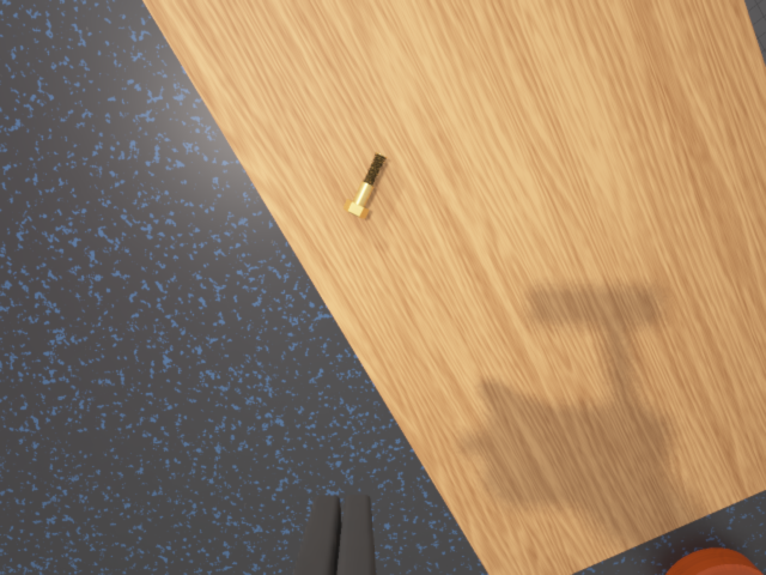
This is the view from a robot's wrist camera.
Distance from the claw tips to the bolt is estimated at 0.238 m.
Distance from the fingertips to the surface at (713, 158): 0.361 m.
From the fingertips, the distance to the surface at (437, 300) comes to 0.243 m.
Aiming the tool tip at the surface at (119, 555) without moving forward requires 0.226 m left and 0.249 m down.
The remaining forward travel before the fingers are even with the surface at (119, 555) is 0.236 m.
